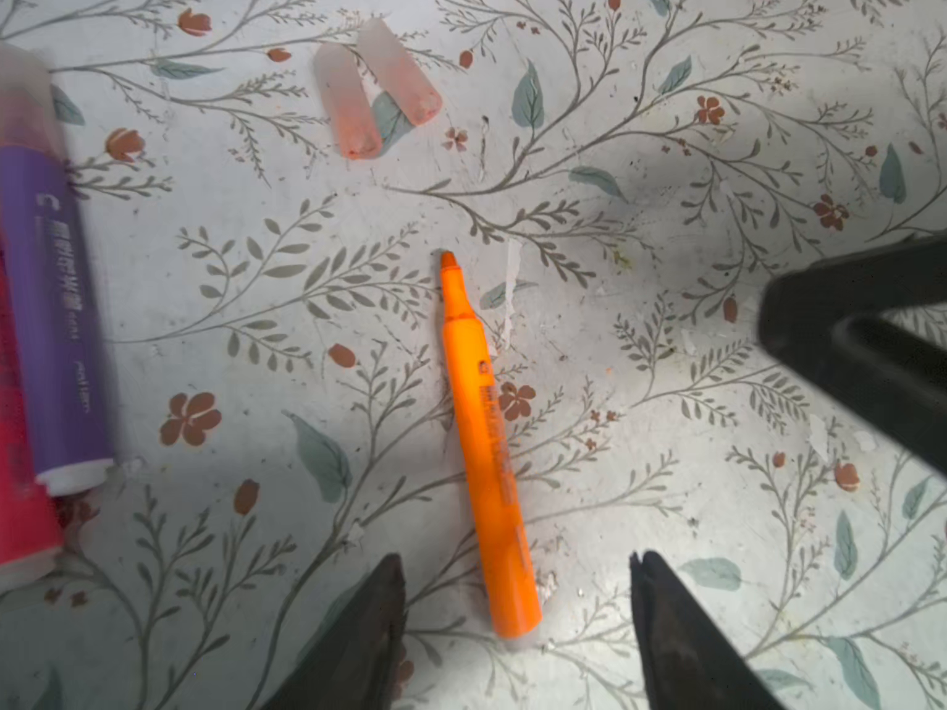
[request] Seen from the camera, does reaching the orange pen at pixel column 508, row 569 from its right put the hand between the purple pen at pixel column 58, row 337 and the orange pen at pixel column 508, row 569?
[reply] No
[request] If a robot asked for the item further right, in the camera's view, chose wrongly, which did it take, the purple pen at pixel column 58, row 337 or the orange pen at pixel column 508, row 569?
[reply] The purple pen
